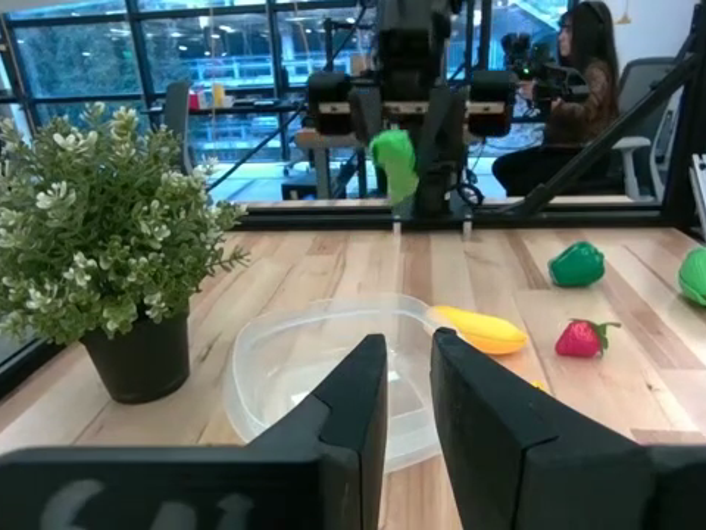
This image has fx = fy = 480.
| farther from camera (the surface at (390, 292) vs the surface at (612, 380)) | the surface at (390, 292) |
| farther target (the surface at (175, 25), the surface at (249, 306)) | the surface at (175, 25) |
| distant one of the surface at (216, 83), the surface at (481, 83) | the surface at (216, 83) |
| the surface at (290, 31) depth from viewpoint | 333cm |
